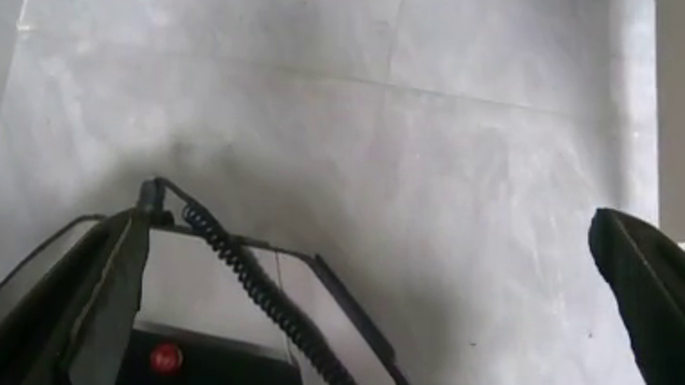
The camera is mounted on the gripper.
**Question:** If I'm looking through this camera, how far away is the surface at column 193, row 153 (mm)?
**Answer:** 852 mm.

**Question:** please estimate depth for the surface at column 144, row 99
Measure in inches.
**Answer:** 34.4 in.

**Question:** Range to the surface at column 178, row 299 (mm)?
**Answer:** 553 mm.

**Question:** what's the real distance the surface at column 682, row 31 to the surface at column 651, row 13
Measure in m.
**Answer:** 0.229 m.

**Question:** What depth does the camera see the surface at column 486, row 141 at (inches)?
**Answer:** 31.4 in.

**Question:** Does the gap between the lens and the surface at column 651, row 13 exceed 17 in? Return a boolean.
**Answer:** True

